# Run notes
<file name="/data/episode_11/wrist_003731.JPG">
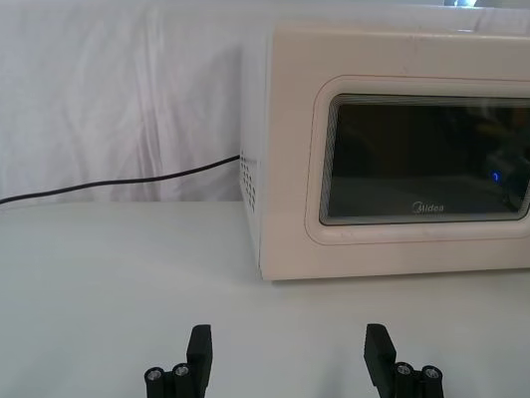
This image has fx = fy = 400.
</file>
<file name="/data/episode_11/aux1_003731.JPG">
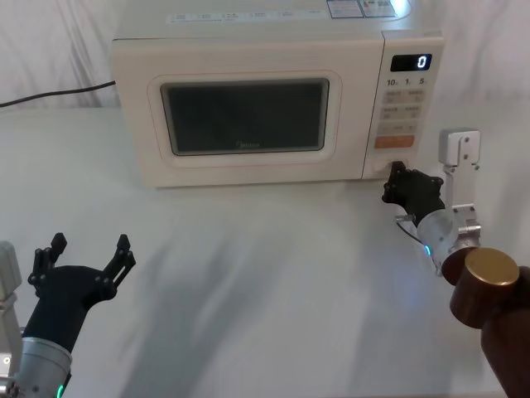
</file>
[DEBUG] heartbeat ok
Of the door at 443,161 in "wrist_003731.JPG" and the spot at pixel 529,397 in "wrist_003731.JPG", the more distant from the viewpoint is the door at 443,161 in "wrist_003731.JPG".
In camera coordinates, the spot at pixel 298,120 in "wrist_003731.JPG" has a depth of 0.332 metres.
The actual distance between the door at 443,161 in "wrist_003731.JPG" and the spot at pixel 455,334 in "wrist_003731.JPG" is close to 0.159 metres.
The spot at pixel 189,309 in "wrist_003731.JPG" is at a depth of 0.380 metres.
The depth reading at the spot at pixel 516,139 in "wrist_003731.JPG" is 0.375 metres.
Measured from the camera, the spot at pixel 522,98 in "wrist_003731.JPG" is 0.356 metres away.
